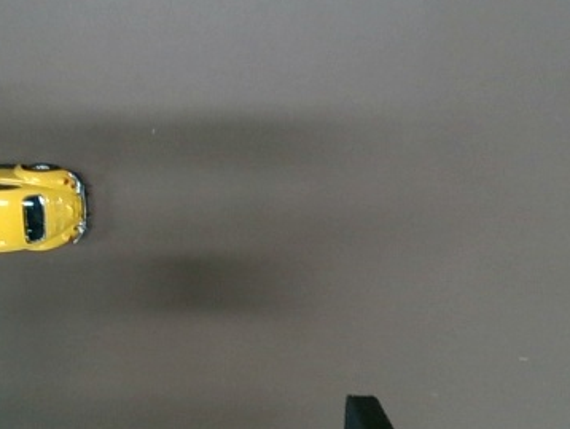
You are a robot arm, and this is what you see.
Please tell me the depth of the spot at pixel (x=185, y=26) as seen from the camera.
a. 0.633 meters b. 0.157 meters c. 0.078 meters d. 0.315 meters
d.
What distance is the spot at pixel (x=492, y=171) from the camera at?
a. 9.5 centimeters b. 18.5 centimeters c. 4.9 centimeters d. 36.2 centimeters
d.
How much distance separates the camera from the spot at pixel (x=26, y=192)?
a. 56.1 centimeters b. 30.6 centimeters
b.
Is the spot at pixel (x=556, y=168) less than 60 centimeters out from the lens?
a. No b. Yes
b.
